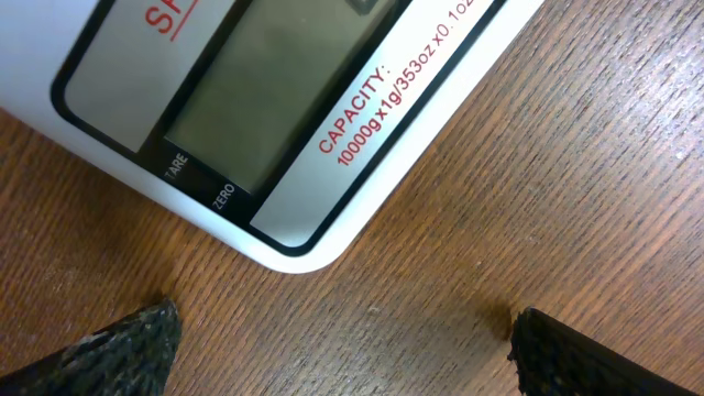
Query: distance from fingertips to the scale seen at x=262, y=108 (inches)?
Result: approximately 2.4 inches
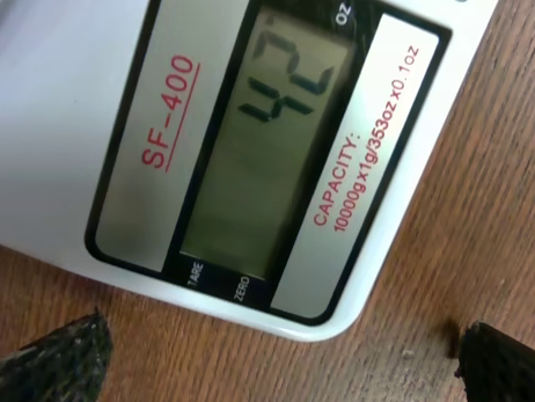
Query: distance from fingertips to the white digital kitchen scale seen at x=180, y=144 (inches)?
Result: approximately 2.2 inches
